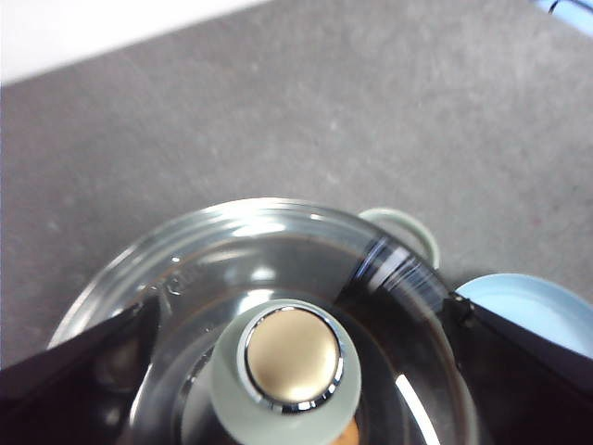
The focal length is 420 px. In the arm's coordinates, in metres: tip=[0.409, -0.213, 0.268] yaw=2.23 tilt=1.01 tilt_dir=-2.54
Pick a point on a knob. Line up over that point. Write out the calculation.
Knob: at (289, 356)
Where the gripper would land: (291, 367)
Error right in the image ≈ -0.001 m
Error up in the image ≈ 0.005 m
Image right, in the arm's axes = (cos(yaw), sin(yaw)) = (cos(2.23), sin(2.23)) = (-0.612, 0.790)
Image up, in the arm's axes = (-sin(yaw), cos(yaw)) = (-0.790, -0.612)
Move = error right × image right + error up × image up = -0.001 × (-0.612, 0.790) + 0.005 × (-0.790, -0.612) = (-0.003, -0.004) m
Goal = tip + move = (0.409, -0.213) + (-0.003, -0.004) = (0.406, -0.217) m
Length of the move = √((-0.003)² + (-0.004)²) = 0.005 m
Lined up already (within 0.02 m)? 0.005 < 0.02, so yes
